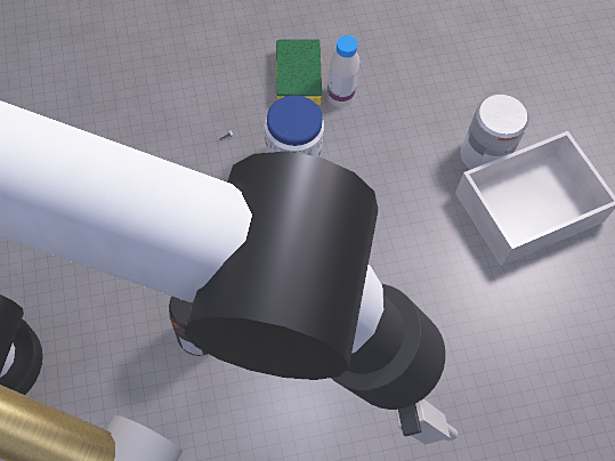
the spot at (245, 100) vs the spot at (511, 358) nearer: the spot at (511, 358)
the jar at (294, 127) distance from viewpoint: 106.3cm
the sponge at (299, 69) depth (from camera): 121.8cm
